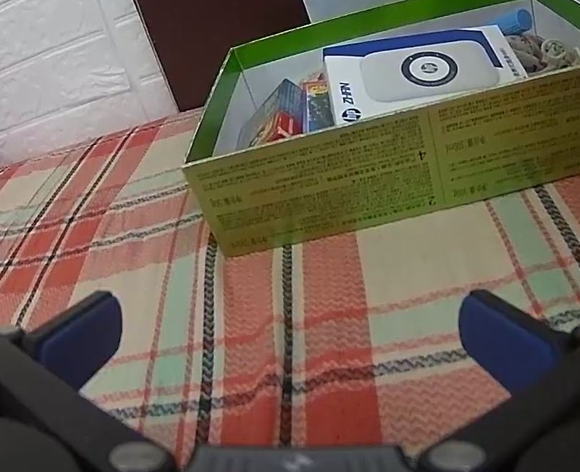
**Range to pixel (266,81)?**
47.0 cm.

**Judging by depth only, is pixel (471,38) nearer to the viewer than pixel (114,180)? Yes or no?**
Yes.

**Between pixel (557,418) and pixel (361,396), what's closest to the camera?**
Pixel (557,418).

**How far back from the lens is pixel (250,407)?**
23.9 cm.

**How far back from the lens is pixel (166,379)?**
26.8 cm.

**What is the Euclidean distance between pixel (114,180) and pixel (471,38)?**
33.8 cm.

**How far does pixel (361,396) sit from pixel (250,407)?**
5.1 cm.

